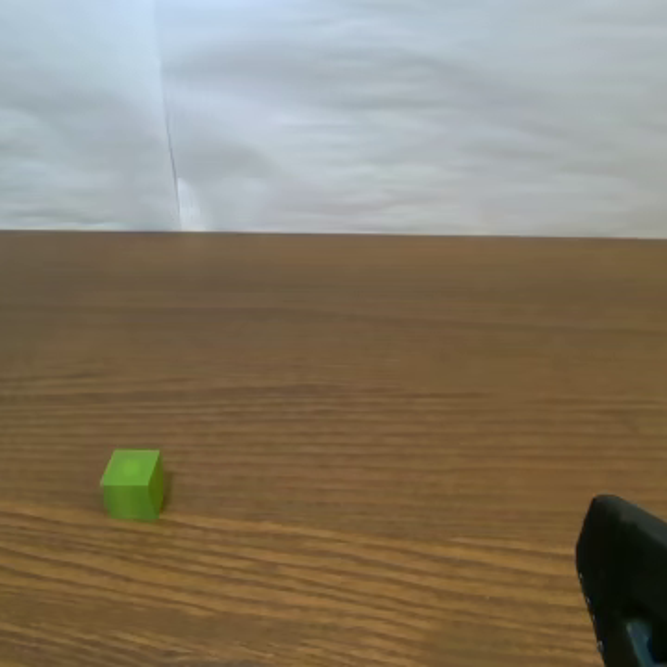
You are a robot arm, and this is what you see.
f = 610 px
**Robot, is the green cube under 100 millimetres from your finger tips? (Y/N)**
N

